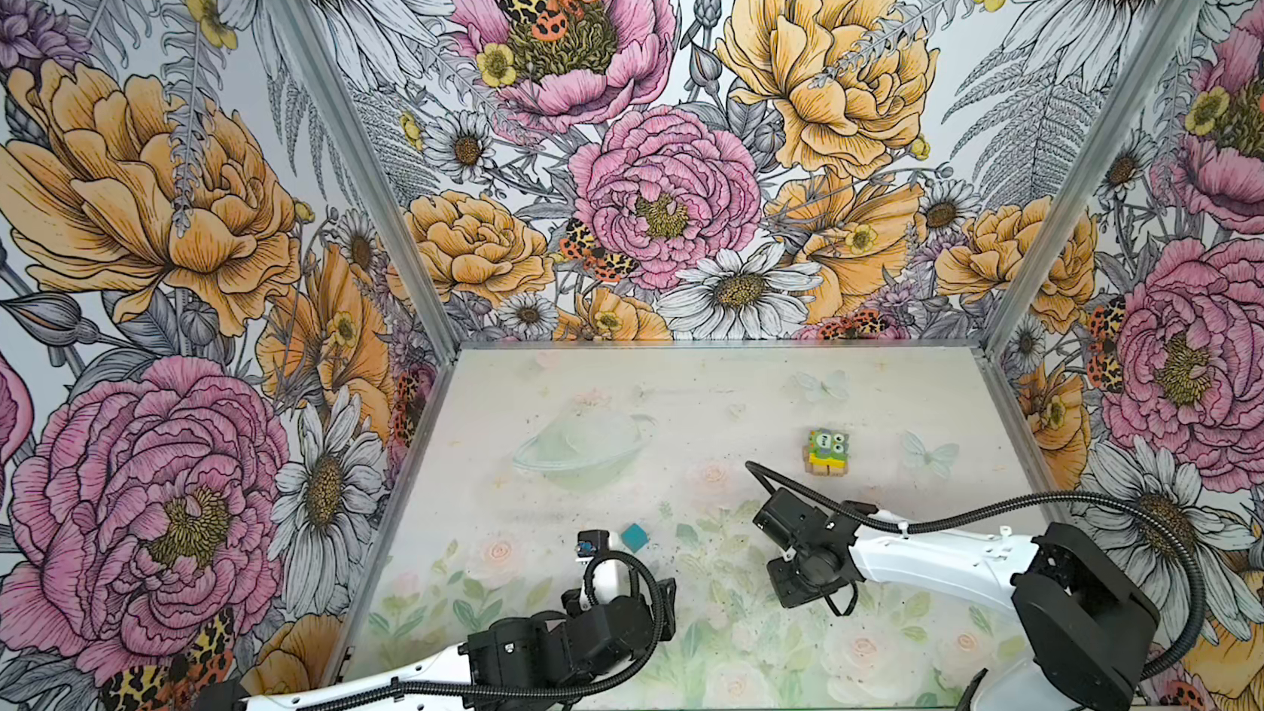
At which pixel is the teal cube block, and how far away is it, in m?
(635, 536), 0.934 m
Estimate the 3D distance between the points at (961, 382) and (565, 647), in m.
0.96
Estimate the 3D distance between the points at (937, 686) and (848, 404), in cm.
51.7
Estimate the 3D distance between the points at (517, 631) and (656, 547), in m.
0.40
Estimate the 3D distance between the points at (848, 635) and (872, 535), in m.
0.33
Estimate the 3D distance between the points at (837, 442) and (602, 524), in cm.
43.0
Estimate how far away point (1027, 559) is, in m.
0.49
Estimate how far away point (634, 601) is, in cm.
59.7
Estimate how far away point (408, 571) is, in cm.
91.0
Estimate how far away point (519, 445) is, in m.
1.07
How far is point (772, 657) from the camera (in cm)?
83.4
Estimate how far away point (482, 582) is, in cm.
90.4
